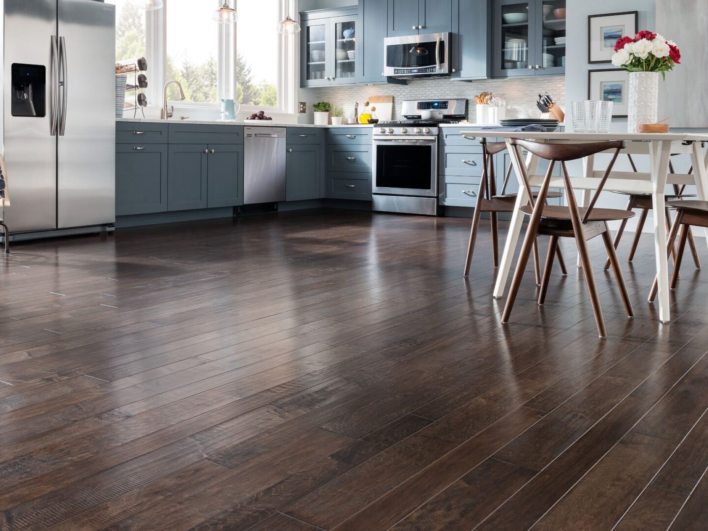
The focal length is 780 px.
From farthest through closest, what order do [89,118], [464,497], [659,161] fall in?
1. [89,118]
2. [659,161]
3. [464,497]

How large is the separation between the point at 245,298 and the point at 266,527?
2.09 metres

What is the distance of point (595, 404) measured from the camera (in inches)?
81.9

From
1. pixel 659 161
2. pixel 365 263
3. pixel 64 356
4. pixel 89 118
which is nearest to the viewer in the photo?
pixel 64 356

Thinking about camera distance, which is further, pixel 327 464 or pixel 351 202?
pixel 351 202

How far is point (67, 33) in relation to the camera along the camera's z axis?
521cm

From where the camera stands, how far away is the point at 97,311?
3.13 m

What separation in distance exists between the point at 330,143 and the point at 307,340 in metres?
5.59

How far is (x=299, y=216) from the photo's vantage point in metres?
7.23

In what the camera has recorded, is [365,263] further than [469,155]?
No

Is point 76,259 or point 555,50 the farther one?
point 555,50

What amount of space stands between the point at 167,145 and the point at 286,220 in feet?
3.95

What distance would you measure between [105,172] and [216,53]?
249 cm

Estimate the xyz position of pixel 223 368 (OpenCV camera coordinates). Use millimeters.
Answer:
(-398, 315, 2371)

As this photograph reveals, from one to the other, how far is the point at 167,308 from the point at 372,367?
3.88 feet

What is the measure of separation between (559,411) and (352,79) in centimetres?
660

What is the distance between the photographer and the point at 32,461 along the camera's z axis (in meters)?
1.65

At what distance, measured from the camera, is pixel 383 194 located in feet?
24.9

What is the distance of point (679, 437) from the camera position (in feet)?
6.08

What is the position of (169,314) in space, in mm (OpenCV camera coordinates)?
(-737, 198, 3103)

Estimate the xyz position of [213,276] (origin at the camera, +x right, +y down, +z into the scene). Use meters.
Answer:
(-0.73, 0.05, 3.99)

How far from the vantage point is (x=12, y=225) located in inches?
198

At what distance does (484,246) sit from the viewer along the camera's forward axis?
16.8 feet
